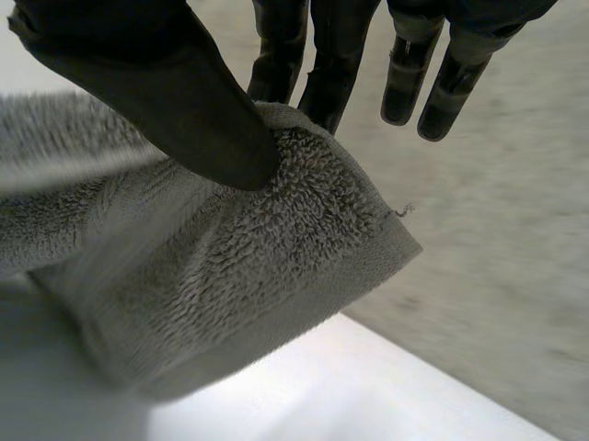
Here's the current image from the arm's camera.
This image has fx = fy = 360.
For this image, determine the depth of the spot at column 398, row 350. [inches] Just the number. 22.6
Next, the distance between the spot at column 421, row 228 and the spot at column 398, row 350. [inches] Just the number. 7.8
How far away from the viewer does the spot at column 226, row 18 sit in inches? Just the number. 29.8
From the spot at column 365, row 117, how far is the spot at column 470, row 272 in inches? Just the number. 11.8
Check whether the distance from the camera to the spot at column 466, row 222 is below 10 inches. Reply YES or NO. NO
